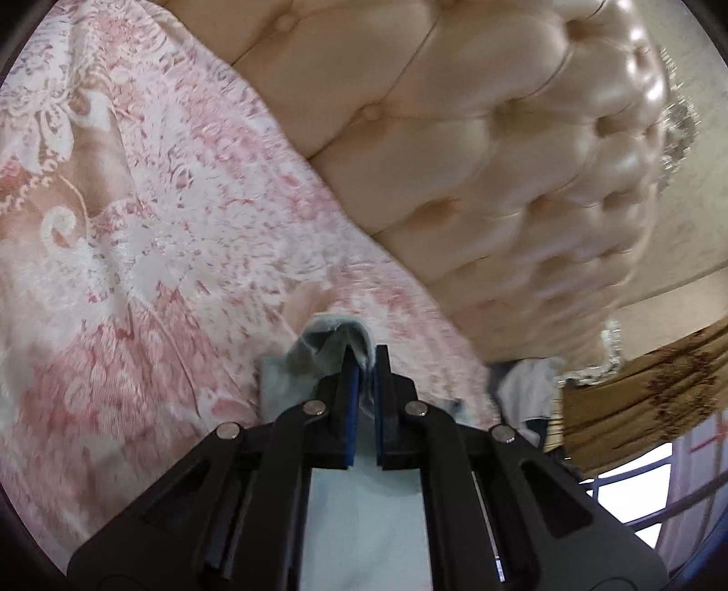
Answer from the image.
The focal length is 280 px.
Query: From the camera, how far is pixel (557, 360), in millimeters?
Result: 738 millimeters
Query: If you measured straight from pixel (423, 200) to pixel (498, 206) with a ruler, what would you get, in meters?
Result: 0.107 meters
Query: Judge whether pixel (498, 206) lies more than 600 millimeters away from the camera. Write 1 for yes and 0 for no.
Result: 0
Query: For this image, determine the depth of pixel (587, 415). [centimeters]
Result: 91.6 centimeters
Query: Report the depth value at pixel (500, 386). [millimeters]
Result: 723 millimeters
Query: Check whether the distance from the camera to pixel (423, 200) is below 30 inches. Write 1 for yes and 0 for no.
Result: 1
